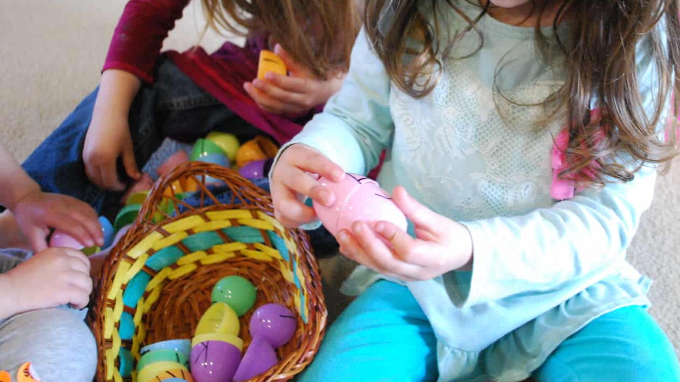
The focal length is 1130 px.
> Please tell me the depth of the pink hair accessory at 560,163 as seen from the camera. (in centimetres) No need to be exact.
81
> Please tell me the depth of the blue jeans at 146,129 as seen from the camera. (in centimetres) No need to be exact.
110
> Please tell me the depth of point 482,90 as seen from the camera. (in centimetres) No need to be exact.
83
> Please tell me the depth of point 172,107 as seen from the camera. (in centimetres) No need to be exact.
113
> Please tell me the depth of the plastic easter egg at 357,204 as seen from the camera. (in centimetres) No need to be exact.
76
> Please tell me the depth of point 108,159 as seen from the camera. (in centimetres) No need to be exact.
105
